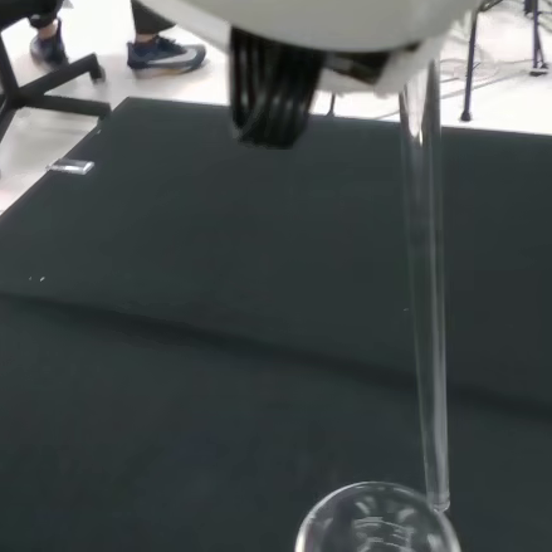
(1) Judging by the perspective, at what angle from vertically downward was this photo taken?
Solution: 50°
